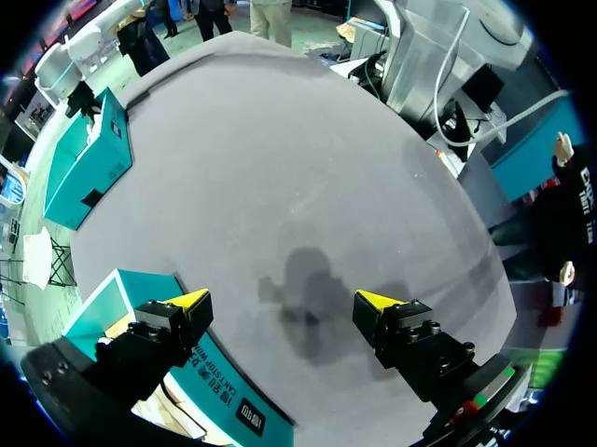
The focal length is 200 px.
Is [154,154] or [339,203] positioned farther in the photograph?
[154,154]

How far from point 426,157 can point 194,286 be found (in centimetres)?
55.9

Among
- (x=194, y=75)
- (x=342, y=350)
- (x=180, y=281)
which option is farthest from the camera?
(x=194, y=75)

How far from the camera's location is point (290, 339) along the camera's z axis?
27.4 centimetres

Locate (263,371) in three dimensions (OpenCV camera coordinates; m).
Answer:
(-0.047, 0.245, 0.257)

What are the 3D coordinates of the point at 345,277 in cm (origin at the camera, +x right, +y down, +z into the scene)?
(8.6, 8.7, 30.3)

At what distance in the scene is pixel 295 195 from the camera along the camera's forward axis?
13.43 inches

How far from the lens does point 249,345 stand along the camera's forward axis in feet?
0.886

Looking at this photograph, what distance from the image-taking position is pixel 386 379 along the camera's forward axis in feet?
0.806

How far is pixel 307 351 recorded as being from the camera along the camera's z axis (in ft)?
0.881

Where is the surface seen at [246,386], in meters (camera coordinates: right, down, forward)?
(-0.074, 0.267, 0.235)

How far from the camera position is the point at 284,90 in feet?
1.383

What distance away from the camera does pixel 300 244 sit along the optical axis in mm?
318

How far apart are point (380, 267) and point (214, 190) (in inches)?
12.84

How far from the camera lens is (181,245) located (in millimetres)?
314

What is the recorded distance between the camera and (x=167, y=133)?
1.274ft

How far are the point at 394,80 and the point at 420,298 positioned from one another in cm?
79.3

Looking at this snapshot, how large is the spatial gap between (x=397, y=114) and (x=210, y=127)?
0.743m

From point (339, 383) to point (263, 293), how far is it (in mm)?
212

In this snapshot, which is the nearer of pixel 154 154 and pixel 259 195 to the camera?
pixel 259 195

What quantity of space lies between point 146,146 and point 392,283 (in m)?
0.630

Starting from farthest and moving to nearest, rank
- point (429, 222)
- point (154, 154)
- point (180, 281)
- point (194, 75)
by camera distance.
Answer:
point (194, 75) → point (154, 154) → point (429, 222) → point (180, 281)

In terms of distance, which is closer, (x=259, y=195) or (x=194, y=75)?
(x=259, y=195)
